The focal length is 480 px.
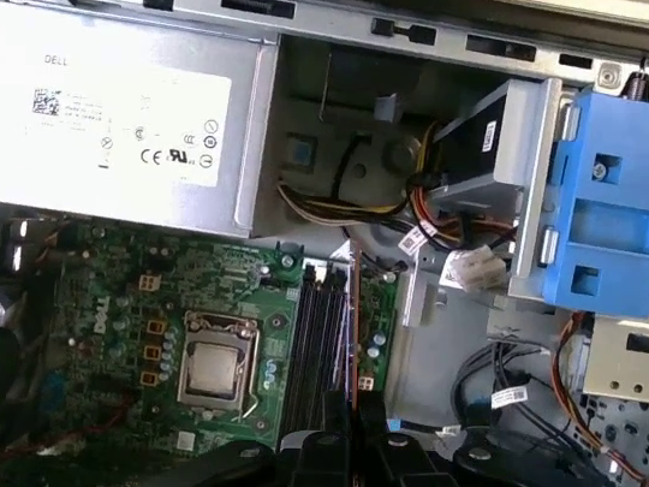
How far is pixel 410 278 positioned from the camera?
34.5 cm

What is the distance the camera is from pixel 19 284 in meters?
0.243

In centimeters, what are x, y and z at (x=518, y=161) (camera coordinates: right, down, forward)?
(7.7, -3.2, 19.1)

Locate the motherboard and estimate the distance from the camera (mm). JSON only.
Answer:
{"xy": [111, 307], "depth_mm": 327}

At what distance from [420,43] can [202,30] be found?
0.274 feet

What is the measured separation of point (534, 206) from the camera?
0.608 ft

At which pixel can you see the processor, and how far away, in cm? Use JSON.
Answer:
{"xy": [214, 369], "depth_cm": 32.6}

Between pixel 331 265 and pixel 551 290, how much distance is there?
0.166 metres

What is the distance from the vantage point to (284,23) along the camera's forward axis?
0.585ft

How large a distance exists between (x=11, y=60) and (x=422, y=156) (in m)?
0.222

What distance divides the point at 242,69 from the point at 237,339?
0.197 meters

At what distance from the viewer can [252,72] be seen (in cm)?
18.7

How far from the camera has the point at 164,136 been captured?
186mm

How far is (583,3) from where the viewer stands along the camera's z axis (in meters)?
0.174

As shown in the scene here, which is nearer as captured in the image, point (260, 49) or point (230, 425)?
point (260, 49)

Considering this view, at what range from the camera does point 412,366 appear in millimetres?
355

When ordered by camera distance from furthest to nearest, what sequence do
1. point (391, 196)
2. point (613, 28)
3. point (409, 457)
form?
1. point (391, 196)
2. point (613, 28)
3. point (409, 457)

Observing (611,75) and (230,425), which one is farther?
(230,425)

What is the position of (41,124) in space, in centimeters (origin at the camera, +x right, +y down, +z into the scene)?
(-11.0, -4.6, 18.3)
